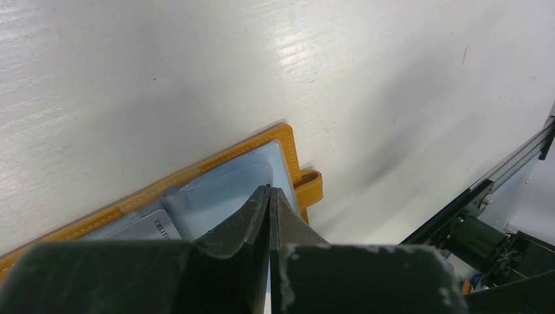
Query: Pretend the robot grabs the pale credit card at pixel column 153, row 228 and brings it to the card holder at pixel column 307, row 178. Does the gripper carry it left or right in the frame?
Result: right
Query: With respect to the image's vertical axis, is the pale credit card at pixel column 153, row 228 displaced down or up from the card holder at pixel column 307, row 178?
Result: down
